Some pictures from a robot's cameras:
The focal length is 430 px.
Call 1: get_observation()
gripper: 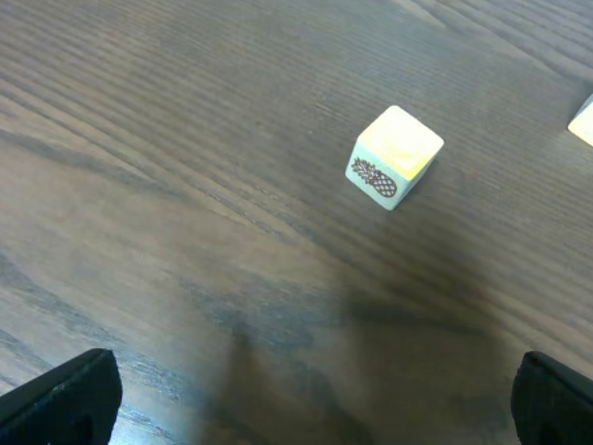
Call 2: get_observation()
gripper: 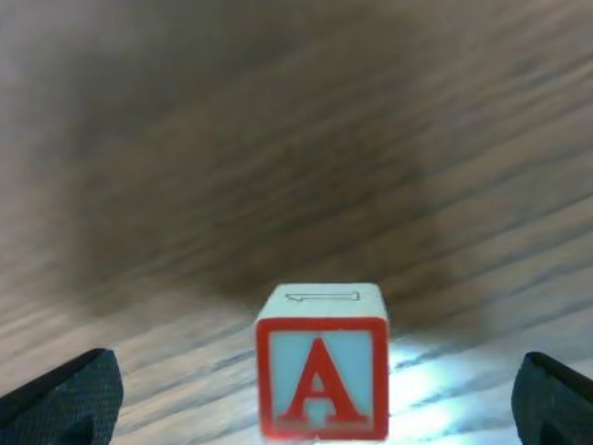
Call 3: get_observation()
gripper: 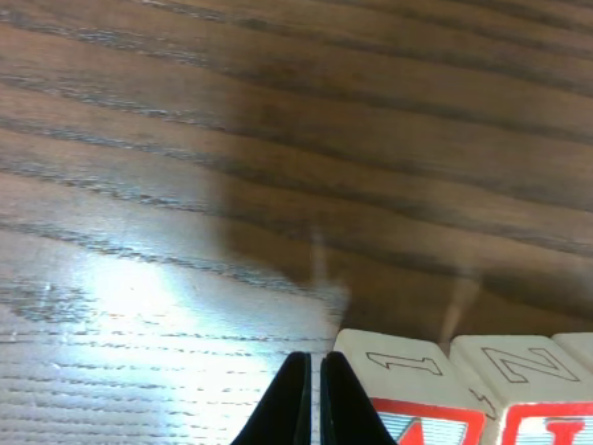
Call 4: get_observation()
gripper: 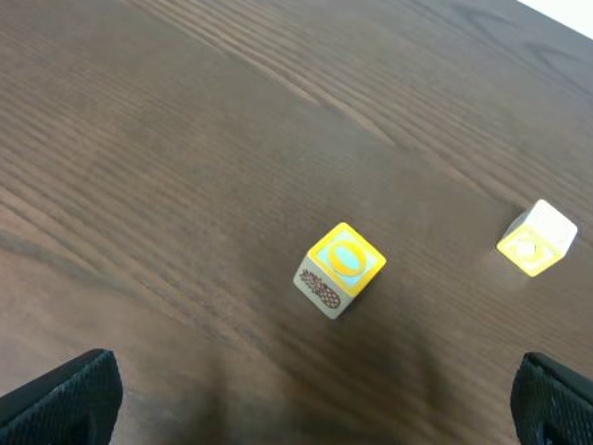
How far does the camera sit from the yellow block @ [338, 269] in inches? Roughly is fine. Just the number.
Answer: 8
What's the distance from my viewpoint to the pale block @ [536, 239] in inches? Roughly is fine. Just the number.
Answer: 10
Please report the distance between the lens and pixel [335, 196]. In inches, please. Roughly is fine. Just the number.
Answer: 10
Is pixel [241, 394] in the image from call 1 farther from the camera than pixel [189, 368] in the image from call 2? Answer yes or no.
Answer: Yes.
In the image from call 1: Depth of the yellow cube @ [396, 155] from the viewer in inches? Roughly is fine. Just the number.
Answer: 7
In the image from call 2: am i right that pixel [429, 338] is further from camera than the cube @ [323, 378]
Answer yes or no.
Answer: Yes.
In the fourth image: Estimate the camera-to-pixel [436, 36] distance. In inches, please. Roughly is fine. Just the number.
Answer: 16
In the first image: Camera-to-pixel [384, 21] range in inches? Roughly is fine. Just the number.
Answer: 10
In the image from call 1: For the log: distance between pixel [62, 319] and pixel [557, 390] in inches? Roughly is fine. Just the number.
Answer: 7
